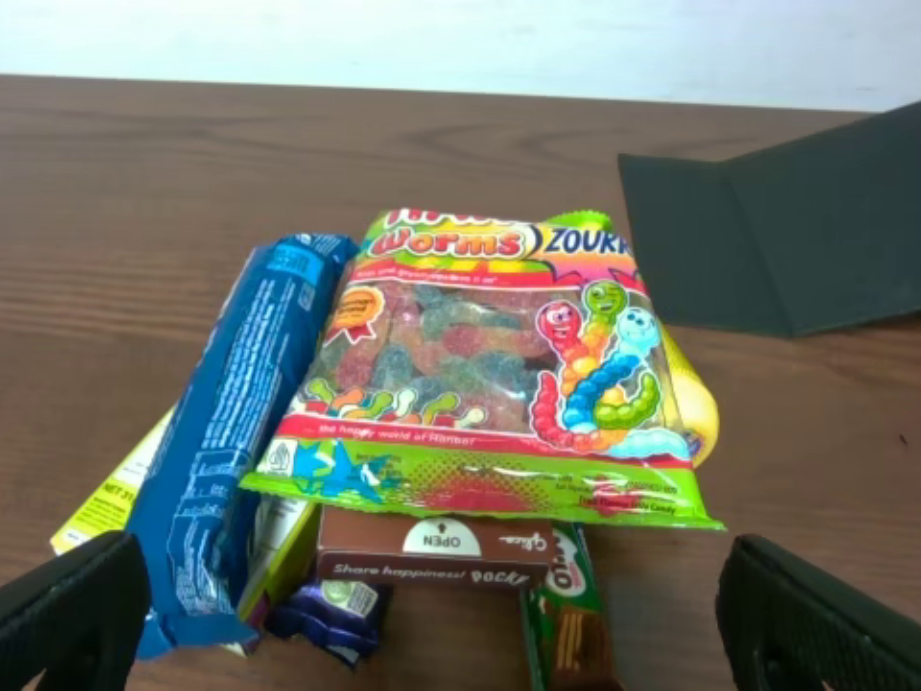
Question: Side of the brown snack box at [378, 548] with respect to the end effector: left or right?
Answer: Left, as far as I can tell.

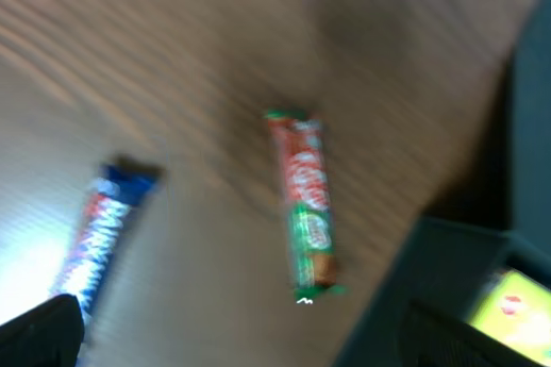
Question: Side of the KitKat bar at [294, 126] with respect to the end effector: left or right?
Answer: Right, as far as I can tell.

